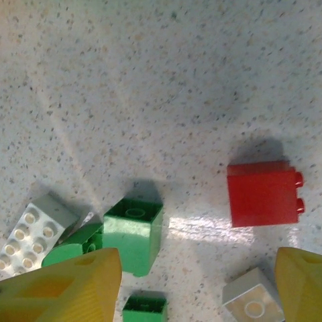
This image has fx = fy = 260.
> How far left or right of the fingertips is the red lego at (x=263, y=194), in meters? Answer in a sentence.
To be in line with the red lego at (x=263, y=194), the fingertips should slide 0.038 meters to the right.
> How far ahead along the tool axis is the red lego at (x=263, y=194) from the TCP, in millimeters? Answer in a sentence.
In the gripper's forward direction, the gap from the tips to the red lego at (x=263, y=194) measures 58 millimeters.
